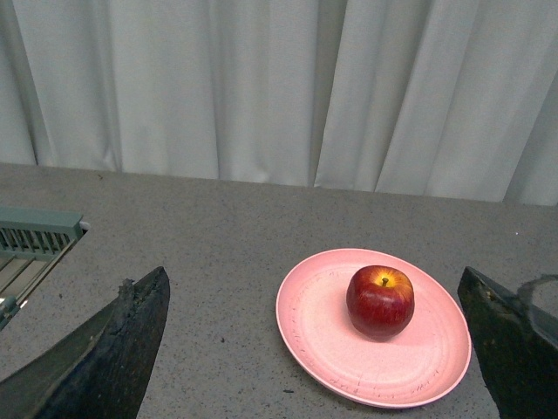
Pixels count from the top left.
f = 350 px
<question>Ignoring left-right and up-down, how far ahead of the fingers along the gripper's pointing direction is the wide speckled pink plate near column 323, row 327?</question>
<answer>219 millimeters</answer>
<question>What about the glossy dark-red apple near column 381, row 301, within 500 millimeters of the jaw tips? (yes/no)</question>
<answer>yes</answer>
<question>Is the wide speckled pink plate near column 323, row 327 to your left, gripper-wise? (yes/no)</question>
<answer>no</answer>
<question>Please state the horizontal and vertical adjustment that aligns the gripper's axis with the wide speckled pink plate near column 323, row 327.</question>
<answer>right: 44 millimeters, down: 264 millimeters</answer>
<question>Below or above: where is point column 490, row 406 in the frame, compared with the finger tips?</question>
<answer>below</answer>
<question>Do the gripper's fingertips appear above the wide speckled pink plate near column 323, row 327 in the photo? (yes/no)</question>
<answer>yes</answer>
